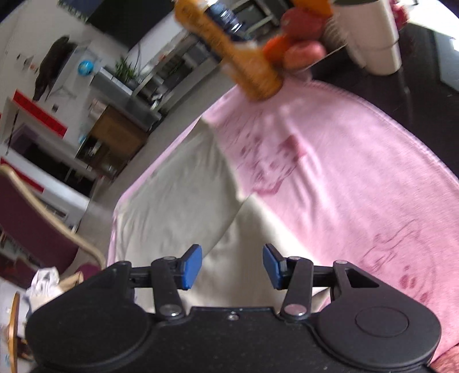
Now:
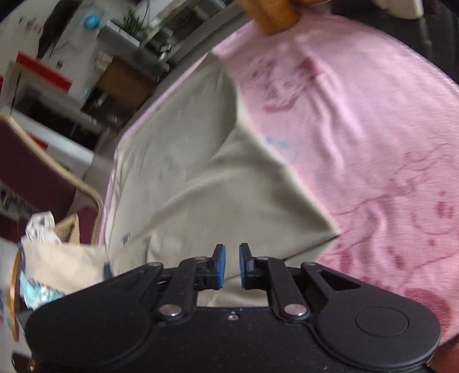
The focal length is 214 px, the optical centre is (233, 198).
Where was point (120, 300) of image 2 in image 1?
on the gripper
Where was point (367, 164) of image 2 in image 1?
[339, 249]
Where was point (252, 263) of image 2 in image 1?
on the gripper
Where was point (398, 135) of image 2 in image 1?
[371, 218]
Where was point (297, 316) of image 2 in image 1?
on the gripper
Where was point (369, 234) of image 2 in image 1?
hidden
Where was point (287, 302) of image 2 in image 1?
on the gripper
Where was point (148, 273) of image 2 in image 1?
on the gripper
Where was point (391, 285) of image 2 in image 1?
hidden
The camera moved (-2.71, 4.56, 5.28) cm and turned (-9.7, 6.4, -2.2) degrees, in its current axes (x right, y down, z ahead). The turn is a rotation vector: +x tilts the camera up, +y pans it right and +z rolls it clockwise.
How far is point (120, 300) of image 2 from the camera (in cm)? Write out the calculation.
In image 1: it moves with the camera, so can't triangulate
Depth ≈ 5.6 cm
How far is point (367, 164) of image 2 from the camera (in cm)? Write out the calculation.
In image 1: (339, 249)
Lens distortion: too large to triangulate
Depth ≈ 14.2 cm
